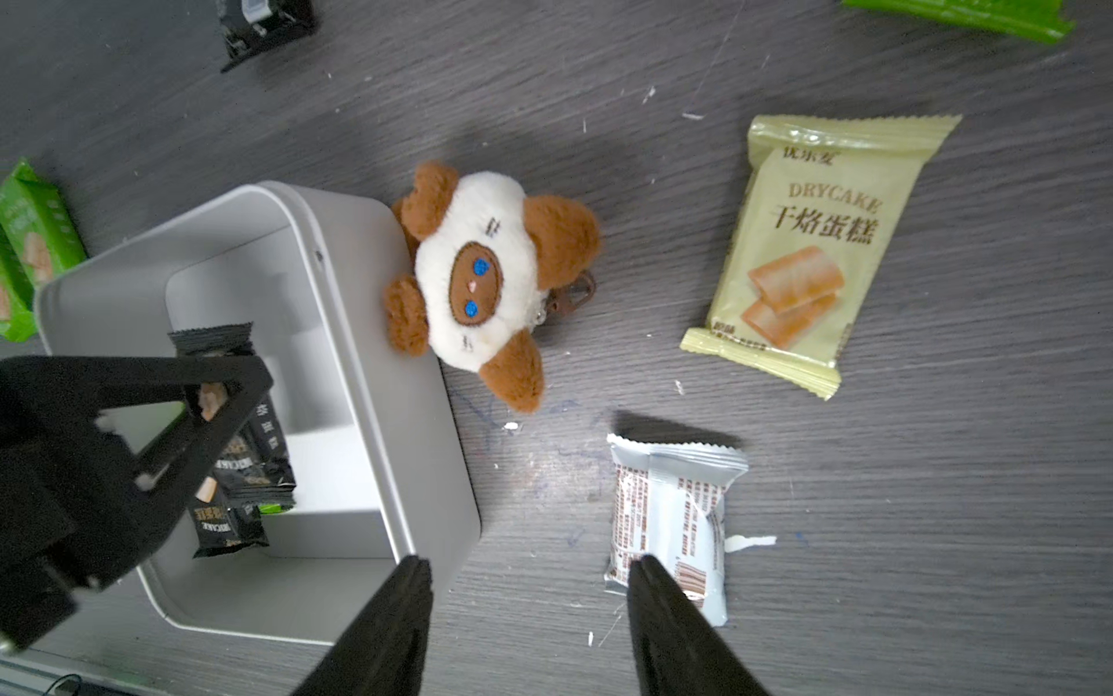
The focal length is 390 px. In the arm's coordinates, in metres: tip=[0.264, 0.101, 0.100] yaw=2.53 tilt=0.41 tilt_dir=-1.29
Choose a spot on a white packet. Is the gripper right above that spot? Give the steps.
White packet: at (668, 518)
Spot straight below the gripper: (608, 426)
Error right in the image ≈ 0.029 m
Error up in the image ≈ -0.029 m
Image right, in the arm's axes = (cos(yaw), sin(yaw)) = (cos(2.53), sin(2.53)) = (-0.819, 0.574)
Image up, in the arm's axes = (-sin(yaw), cos(yaw)) = (-0.574, -0.819)
Move = error right × image right + error up × image up = 0.029 × (-0.819, 0.574) + (-0.029) × (-0.574, -0.819) = (-0.007, 0.040) m
Goal = tip + move = (0.264, 0.101) + (-0.007, 0.040) = (0.257, 0.141) m
Length of the move = √((-0.007)² + 0.040²) = 0.041 m
Lined up (within 0.02 m)? 0.041 ≥ 0.02, so no
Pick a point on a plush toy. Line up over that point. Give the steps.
Plush toy: at (476, 272)
Spot straight below the gripper: (608, 426)
Error right in the image ≈ -0.045 m
Error up in the image ≈ 0.065 m
Image right, in the arm's axes = (cos(yaw), sin(yaw)) = (cos(2.53), sin(2.53)) = (-0.819, 0.574)
Image up, in the arm's axes = (-sin(yaw), cos(yaw)) = (-0.574, -0.819)
Move = error right × image right + error up × image up = -0.045 × (-0.819, 0.574) + 0.065 × (-0.574, -0.819) = (0.000, -0.079) m
Goal = tip + move = (0.264, 0.101) + (0.000, -0.079) = (0.264, 0.022) m
Length of the move = √(0.000² + (-0.079)²) = 0.079 m
Lined up to begin with (within 0.02 m)? 0.079 ≥ 0.02, so no
